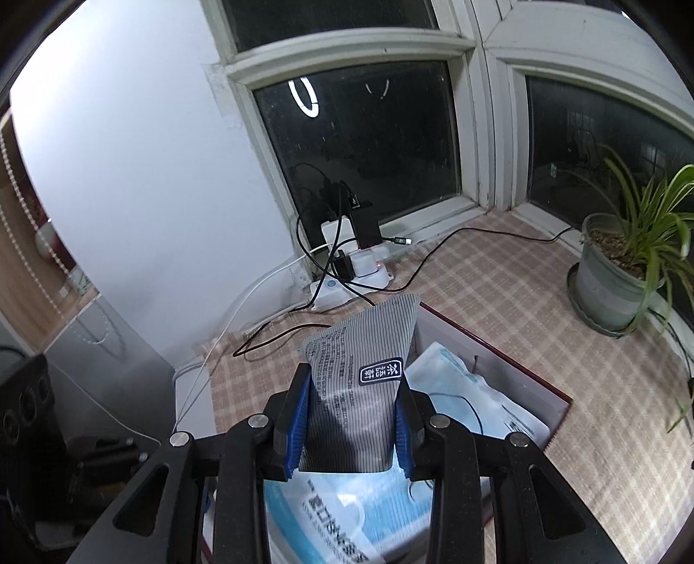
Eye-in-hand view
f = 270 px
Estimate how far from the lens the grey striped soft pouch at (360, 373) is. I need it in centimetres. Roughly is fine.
10 centimetres
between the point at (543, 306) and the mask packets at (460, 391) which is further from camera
the point at (543, 306)
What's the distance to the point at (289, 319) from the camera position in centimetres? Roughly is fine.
42 centimetres
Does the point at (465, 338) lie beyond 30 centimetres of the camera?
no
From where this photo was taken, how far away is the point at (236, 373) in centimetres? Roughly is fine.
37 centimetres
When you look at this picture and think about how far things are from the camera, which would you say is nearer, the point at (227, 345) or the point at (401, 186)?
the point at (227, 345)
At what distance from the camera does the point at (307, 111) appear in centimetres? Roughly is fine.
31 centimetres
